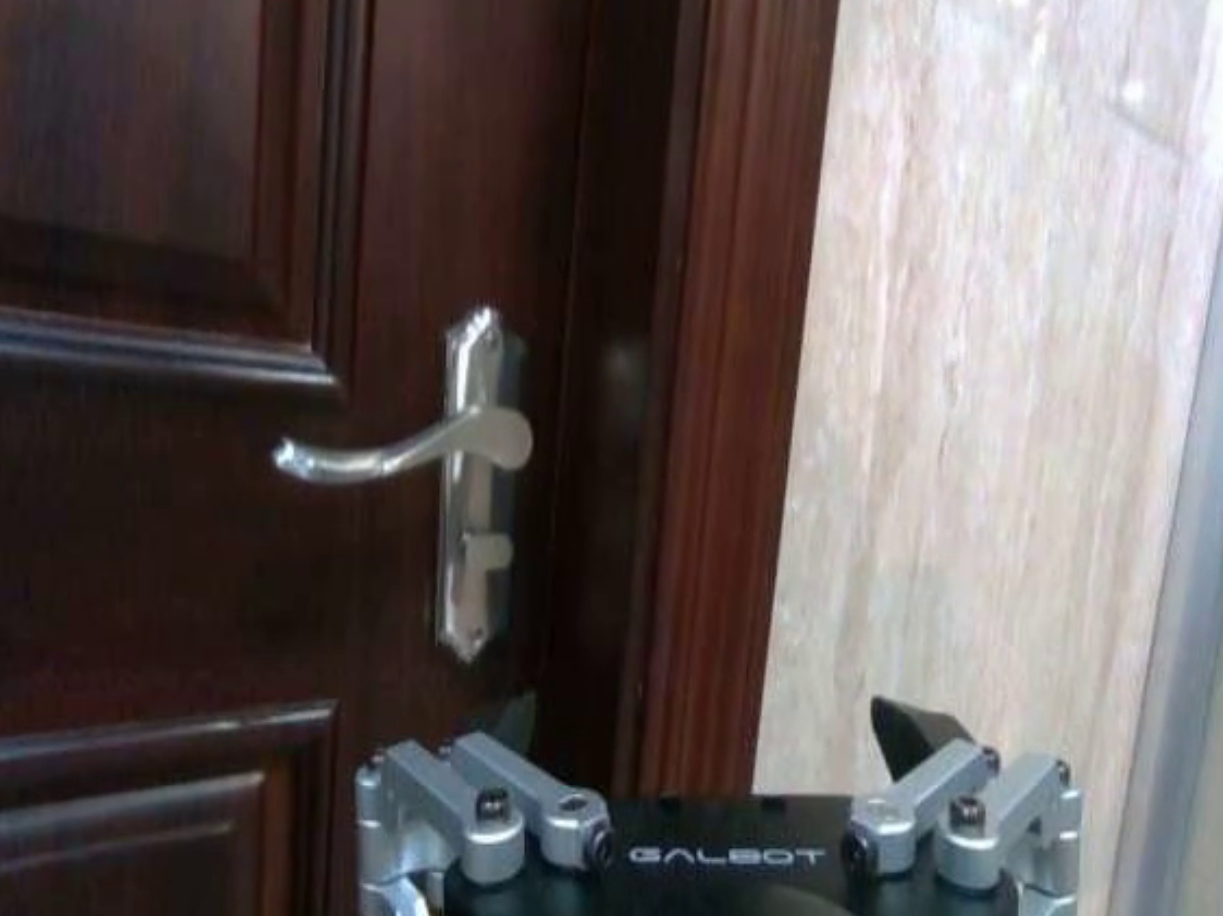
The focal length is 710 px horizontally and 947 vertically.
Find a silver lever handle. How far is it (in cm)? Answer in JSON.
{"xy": [492, 434], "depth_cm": 36.7}
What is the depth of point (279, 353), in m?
0.36
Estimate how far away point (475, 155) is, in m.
0.39
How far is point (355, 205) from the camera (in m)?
0.37
